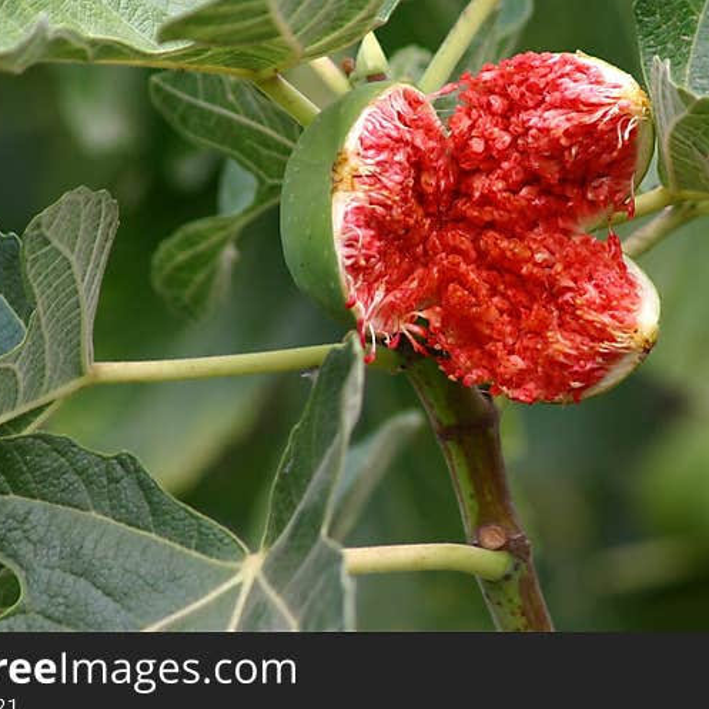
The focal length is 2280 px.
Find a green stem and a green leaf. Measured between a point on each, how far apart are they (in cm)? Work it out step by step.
Green stem: pixel (482, 492), depth ~ 36.8 cm
Green leaf: pixel (151, 532), depth ~ 35.7 cm
Difference in the image plane ~ 5.2 cm
Depth difference = 36.8 - 35.7 = 1.1 cm
Straight-line distance = sqrt(difference in the image plane**2 + depth difference**2) = sqrt(5.2**2 + 1.1**2) = 5.3 cm
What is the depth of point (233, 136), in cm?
43.4
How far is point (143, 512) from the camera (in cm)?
35.8
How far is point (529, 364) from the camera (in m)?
0.360
